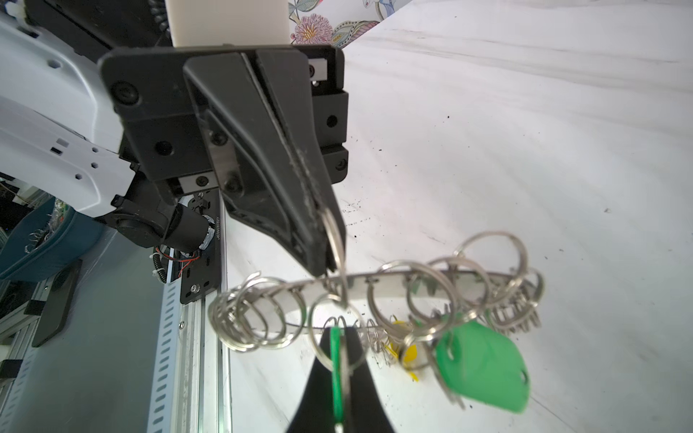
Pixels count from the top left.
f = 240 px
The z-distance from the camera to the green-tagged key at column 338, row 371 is 7.0 centimeters.
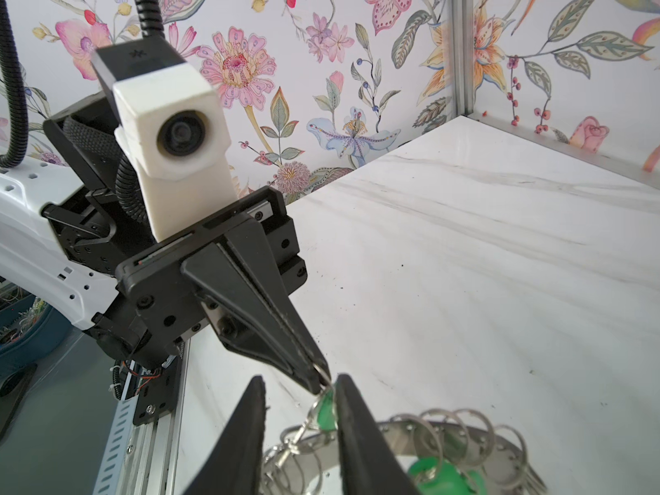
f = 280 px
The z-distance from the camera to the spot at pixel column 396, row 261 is 45.6 centimeters.
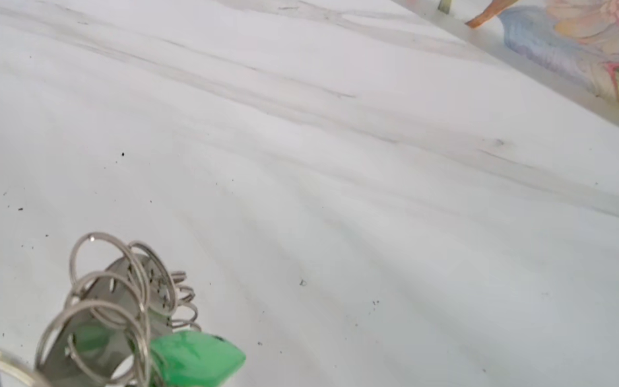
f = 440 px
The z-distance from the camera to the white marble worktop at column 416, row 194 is 38.5 centimeters.
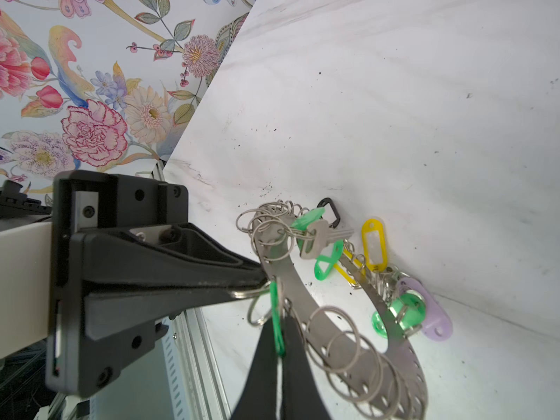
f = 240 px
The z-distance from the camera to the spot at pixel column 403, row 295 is 20.5 centimeters.
